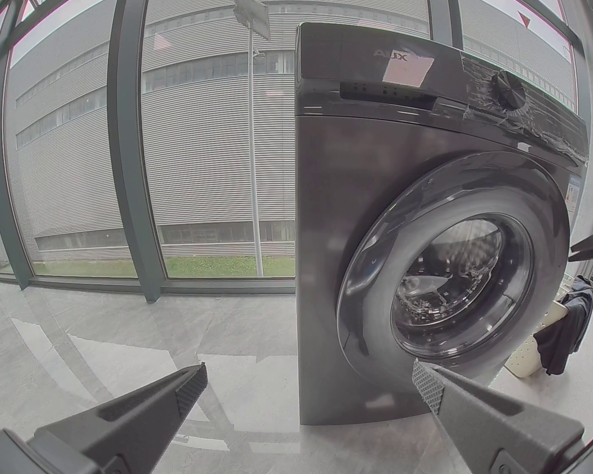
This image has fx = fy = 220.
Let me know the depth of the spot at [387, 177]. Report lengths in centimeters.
It's roughly 26 centimeters from the lens.
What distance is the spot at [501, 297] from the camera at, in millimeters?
About 337 millimeters.
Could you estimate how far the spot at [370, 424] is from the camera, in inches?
It's roughly 19 inches from the lens.
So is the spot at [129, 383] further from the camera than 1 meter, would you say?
no
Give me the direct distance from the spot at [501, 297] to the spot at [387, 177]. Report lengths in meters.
Around 0.37 meters, point to point.
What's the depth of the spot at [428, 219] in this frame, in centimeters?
That's 25 centimeters.
